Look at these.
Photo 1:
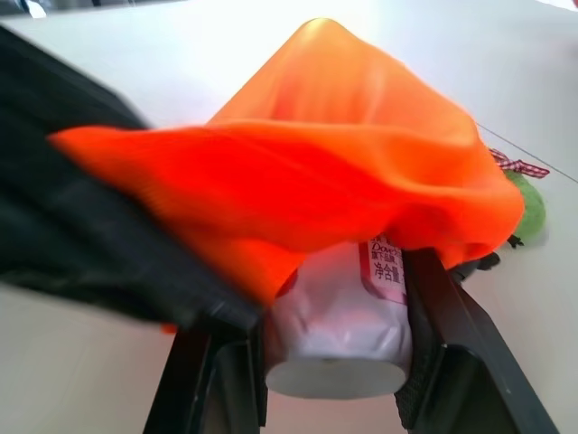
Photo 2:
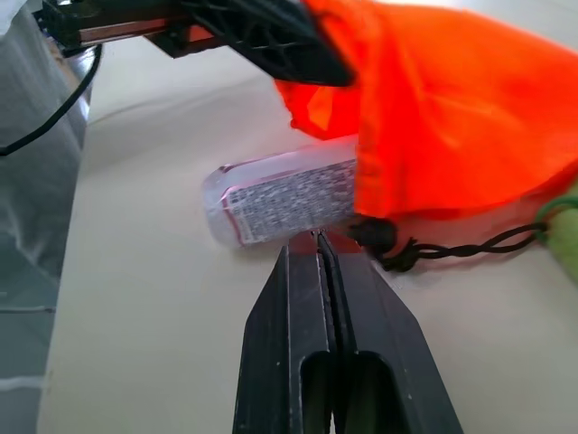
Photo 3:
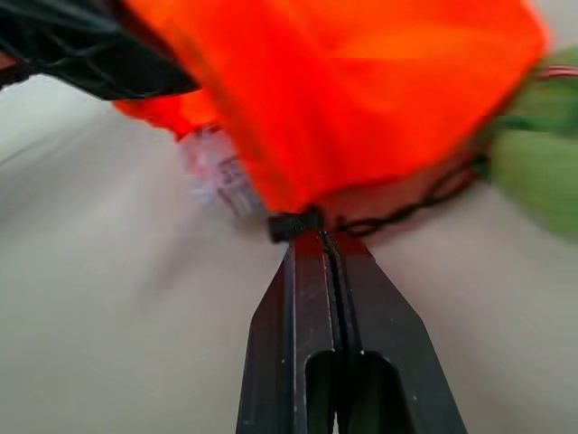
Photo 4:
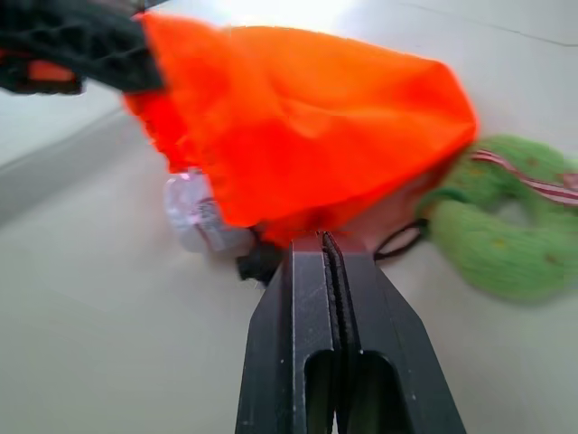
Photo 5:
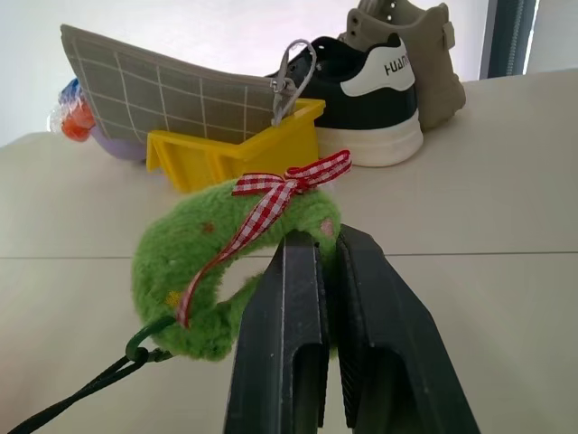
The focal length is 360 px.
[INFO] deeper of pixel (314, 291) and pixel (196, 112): Pixel (196, 112).
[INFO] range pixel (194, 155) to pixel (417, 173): 22.6 centimeters.
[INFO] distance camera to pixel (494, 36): 76.4 centimeters.
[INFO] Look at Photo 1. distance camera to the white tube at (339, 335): 6.0 centimeters.
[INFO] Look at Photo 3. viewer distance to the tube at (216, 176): 13.9 centimeters.
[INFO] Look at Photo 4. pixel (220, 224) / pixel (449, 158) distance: 11.3 centimeters.
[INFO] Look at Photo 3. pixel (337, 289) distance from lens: 6.7 centimeters.
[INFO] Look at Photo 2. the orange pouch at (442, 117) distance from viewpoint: 14.5 centimeters.
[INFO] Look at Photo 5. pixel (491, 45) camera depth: 77.5 centimeters.
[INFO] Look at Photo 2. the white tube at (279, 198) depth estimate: 16.2 centimeters.
